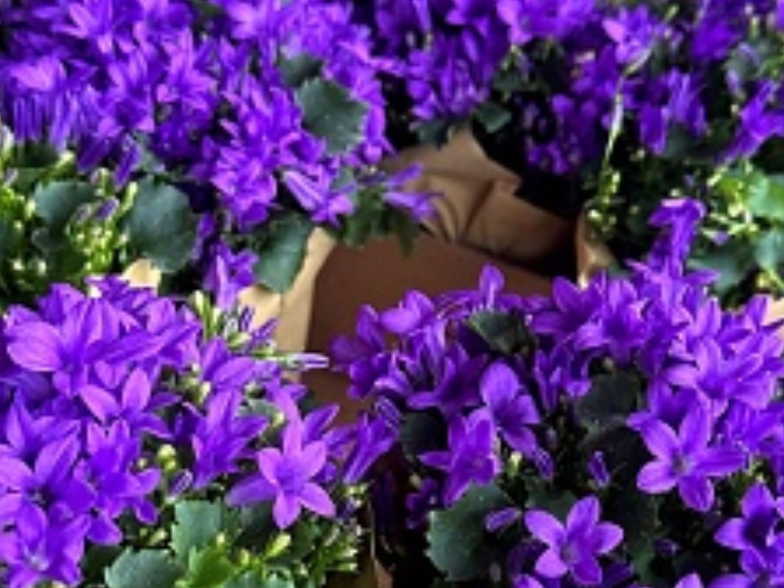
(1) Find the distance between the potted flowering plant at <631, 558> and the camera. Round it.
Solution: ~55 centimeters
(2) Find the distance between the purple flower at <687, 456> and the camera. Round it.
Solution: ~53 centimeters
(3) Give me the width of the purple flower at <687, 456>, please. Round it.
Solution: ~3 centimeters
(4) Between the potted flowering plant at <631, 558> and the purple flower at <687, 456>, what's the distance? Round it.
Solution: ~4 centimeters
